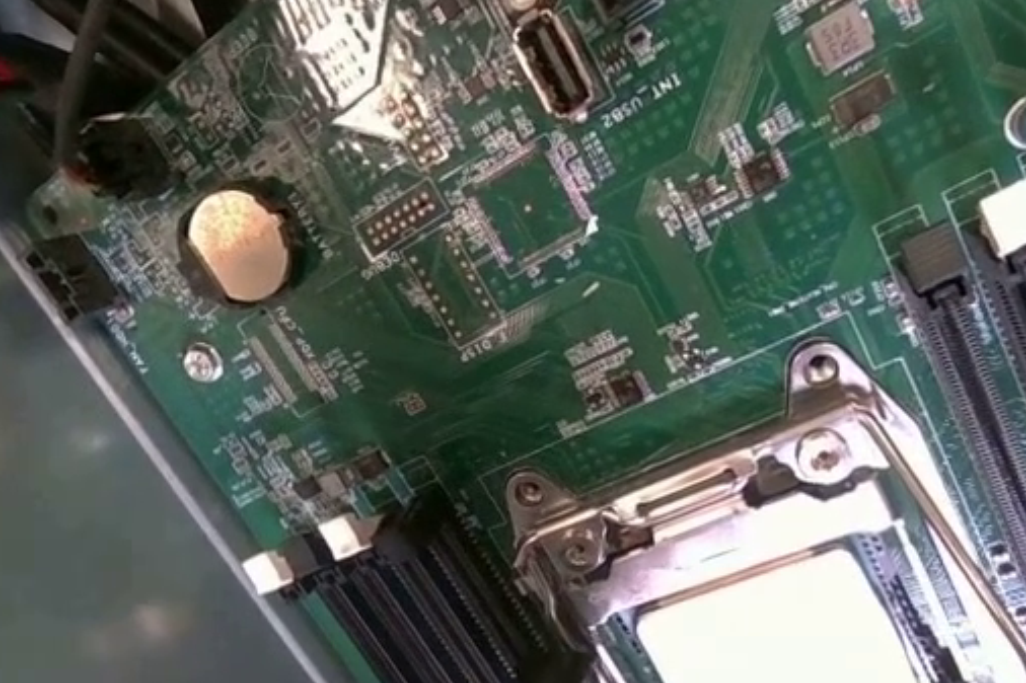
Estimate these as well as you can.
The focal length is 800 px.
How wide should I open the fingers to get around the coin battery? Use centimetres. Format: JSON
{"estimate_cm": 2.0}
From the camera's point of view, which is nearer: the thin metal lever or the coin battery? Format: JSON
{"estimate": "thin metal lever"}
